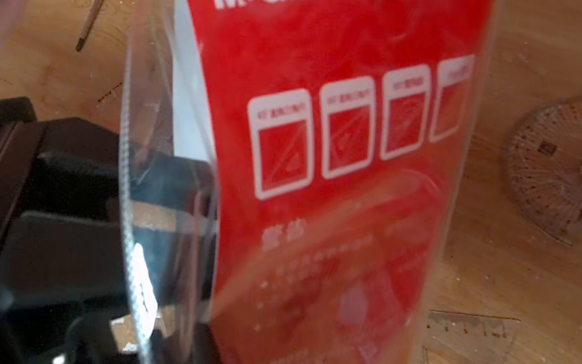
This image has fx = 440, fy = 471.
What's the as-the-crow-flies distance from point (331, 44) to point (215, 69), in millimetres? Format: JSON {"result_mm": 26}
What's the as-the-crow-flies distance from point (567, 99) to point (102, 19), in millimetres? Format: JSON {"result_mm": 434}
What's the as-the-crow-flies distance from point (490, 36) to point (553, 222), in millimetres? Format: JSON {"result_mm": 251}
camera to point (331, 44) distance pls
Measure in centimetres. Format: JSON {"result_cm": 9.6}
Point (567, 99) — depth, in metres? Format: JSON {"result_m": 0.357}
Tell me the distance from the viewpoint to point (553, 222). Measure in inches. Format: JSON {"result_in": 13.3}
